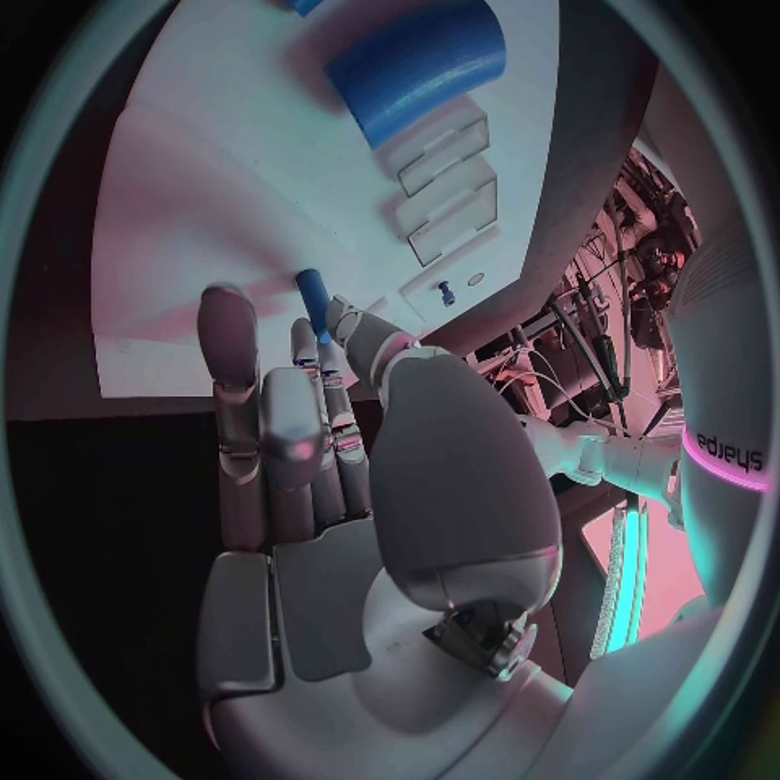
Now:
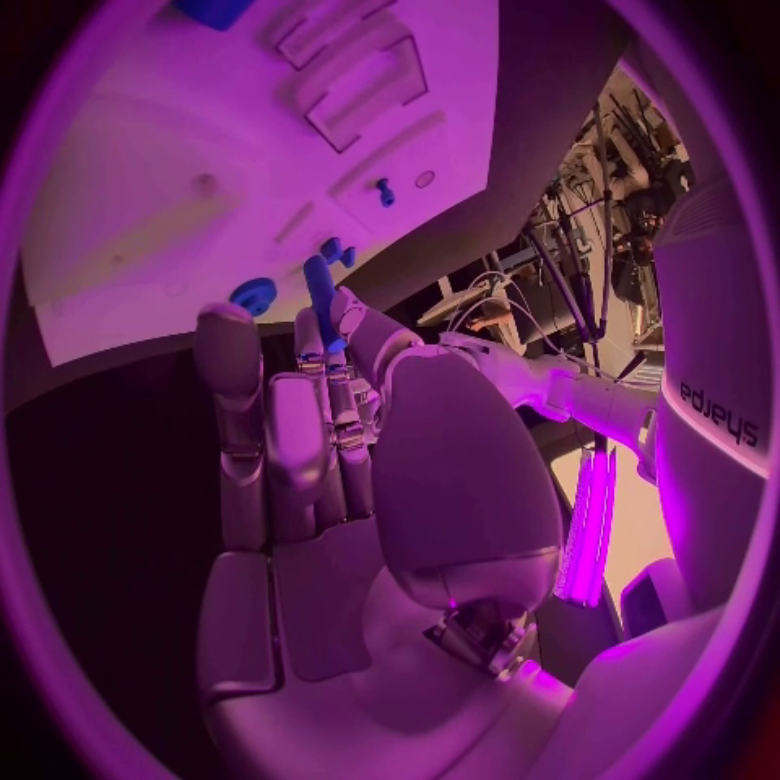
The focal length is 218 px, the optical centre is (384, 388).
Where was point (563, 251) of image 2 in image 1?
[582, 312]
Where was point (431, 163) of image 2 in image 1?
[483, 267]
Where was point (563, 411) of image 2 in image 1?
[594, 475]
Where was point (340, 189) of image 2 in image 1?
[410, 289]
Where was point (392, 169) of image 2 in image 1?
[453, 274]
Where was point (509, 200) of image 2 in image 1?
[537, 282]
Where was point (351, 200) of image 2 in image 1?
[416, 298]
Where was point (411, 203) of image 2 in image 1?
[462, 299]
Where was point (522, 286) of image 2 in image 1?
[545, 353]
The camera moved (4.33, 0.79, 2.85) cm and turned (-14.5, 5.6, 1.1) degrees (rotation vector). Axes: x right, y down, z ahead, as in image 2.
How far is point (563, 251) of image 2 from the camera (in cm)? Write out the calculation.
Match in image 1: (582, 312)
Lens distortion: too large to triangulate
Depth ≈ 60.1 cm
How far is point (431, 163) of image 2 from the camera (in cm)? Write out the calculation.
Match in image 1: (483, 267)
Lens distortion: too large to triangulate
Depth ≈ 16.5 cm
